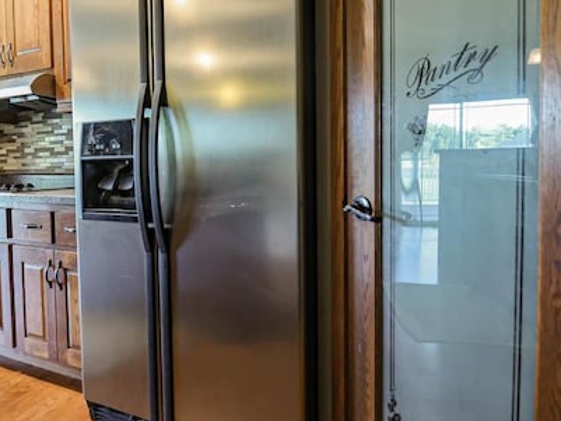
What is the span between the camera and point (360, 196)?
115 cm

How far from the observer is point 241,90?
1.21m

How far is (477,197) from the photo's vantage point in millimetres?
953

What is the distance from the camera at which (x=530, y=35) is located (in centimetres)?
82

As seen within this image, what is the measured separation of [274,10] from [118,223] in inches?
37.0

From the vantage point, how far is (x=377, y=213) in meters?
1.11

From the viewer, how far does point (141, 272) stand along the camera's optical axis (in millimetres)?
1416

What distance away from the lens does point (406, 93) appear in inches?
41.6

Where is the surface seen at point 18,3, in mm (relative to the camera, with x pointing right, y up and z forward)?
(-1567, 1239, 2059)

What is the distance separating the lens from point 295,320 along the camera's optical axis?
125 centimetres

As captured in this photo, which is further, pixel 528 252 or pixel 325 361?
pixel 325 361

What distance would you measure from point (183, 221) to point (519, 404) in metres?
1.00

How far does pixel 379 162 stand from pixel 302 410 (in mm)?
804

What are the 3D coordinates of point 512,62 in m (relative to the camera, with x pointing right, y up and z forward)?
(0.48, 0.31, 0.86)

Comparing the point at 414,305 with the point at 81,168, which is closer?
the point at 414,305

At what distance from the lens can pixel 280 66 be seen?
116 cm

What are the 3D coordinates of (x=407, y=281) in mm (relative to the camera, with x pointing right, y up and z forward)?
(332, -188, 1110)

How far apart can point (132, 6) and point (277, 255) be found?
1.03 m

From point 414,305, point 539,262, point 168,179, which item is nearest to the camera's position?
point 539,262

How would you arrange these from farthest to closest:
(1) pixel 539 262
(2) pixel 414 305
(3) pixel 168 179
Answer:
(3) pixel 168 179 → (2) pixel 414 305 → (1) pixel 539 262

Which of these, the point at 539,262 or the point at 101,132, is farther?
the point at 101,132

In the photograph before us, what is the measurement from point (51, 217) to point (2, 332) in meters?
0.77

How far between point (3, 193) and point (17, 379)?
3.20 feet
